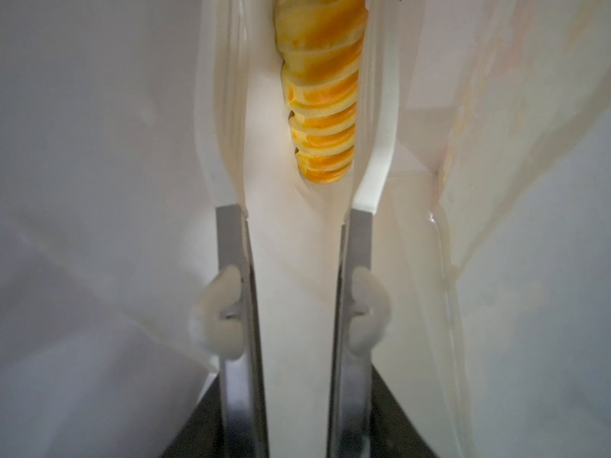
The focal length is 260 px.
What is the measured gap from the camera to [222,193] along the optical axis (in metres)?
0.072

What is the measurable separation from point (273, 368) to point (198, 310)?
0.233m

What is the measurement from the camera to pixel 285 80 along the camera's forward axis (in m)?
0.163

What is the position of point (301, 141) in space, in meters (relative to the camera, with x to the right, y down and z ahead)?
(-0.004, -0.064, 0.203)

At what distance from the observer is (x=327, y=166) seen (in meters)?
0.218

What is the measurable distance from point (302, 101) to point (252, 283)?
0.137 m

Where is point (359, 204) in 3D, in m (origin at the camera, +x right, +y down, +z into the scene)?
(0.015, -0.006, 0.071)

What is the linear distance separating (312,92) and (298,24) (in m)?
0.035

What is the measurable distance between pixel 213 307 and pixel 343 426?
0.042m

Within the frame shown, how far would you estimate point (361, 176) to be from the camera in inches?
2.97

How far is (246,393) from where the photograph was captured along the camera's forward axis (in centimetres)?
6.2

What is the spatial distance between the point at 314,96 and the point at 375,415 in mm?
159

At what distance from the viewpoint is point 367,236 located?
70 mm

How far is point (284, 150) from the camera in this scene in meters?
0.203

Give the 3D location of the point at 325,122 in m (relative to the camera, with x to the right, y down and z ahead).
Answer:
(0.014, -0.070, 0.182)

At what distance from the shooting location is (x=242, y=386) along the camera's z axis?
62 mm

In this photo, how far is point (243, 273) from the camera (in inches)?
2.65
